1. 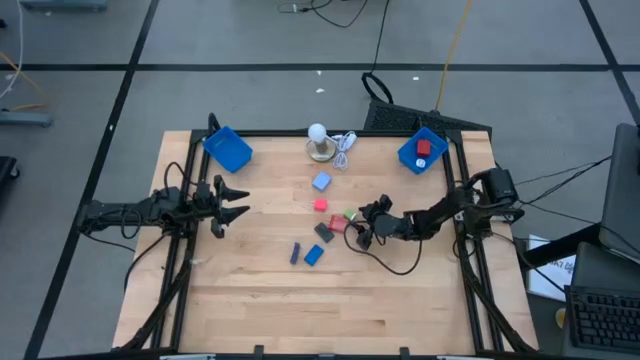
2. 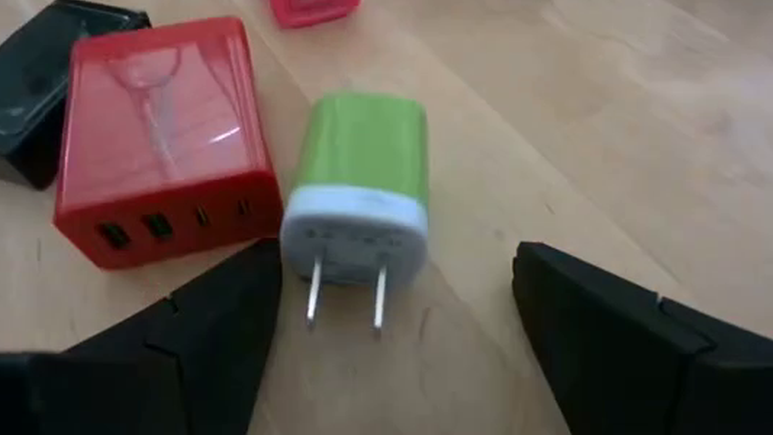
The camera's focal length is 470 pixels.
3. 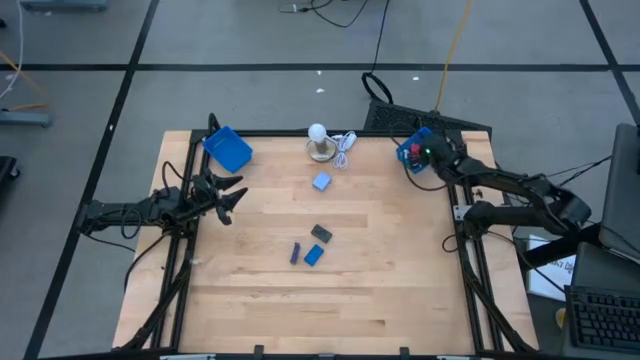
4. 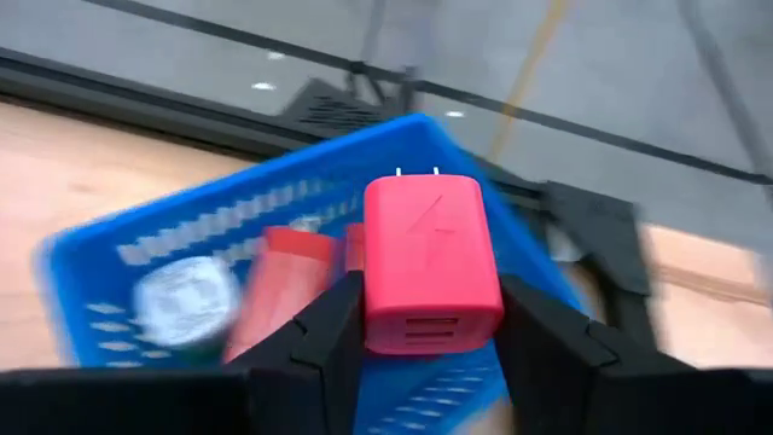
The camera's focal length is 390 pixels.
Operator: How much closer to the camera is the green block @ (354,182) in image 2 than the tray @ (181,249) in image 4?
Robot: 5 cm.
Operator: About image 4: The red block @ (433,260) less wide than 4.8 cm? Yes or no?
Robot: Yes.
